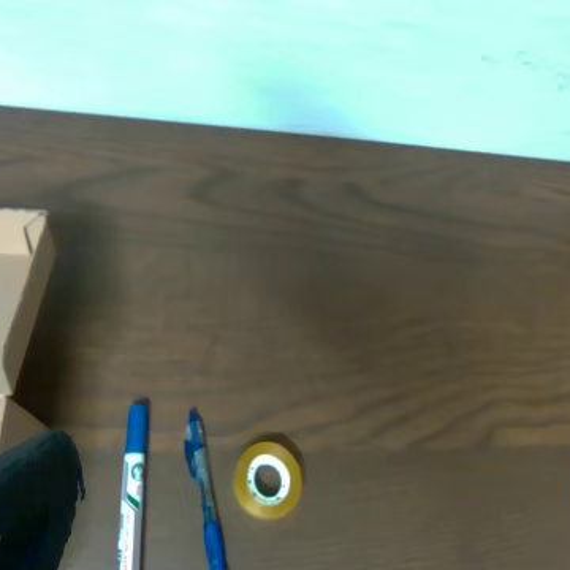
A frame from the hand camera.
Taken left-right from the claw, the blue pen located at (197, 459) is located 4 inches left.
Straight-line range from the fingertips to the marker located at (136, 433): 14 inches.
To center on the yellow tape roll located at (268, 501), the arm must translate left.
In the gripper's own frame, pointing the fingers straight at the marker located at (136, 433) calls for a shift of 6 inches left and 8 inches down.
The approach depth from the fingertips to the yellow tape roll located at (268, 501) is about 9 inches.
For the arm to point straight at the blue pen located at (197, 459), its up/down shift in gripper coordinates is 9 inches down.
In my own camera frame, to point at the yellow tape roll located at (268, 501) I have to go down.
